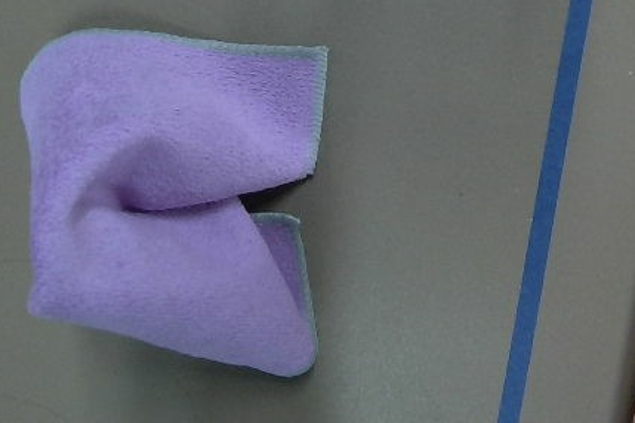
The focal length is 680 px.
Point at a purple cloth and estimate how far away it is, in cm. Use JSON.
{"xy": [153, 127], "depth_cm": 26.2}
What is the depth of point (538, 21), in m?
0.325
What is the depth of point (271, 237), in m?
0.331
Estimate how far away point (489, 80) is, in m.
0.327
